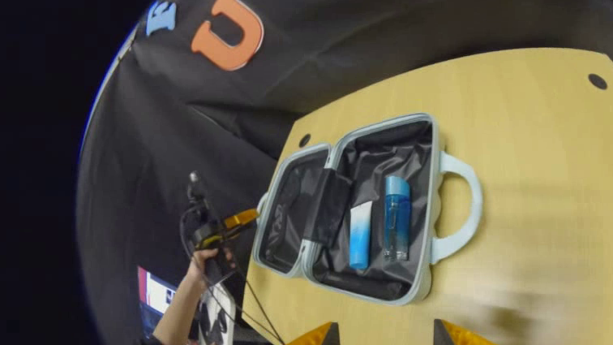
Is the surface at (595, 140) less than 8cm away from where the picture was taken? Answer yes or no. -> no
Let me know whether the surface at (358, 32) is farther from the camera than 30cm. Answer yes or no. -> yes
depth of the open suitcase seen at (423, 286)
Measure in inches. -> about 11.5in
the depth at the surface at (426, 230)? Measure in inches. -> about 12.4in
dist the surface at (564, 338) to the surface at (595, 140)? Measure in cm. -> about 33.7cm
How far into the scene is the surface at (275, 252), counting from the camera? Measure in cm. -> about 63.4cm
